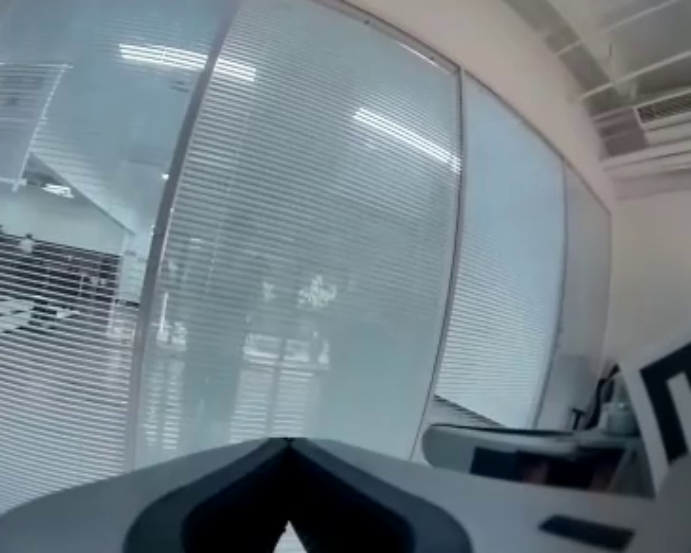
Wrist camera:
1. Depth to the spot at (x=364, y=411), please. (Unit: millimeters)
It's about 1117 millimeters away.
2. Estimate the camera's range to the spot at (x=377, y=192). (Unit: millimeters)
I'd estimate 1162 millimeters.
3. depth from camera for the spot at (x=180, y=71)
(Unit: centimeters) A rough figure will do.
78 centimeters from the camera.
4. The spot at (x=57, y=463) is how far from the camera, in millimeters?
Somewhere near 536 millimeters.
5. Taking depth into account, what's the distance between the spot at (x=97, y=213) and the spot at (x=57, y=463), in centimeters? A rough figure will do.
Around 88 centimeters.
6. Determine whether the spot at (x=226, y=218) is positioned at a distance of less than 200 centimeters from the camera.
Yes.
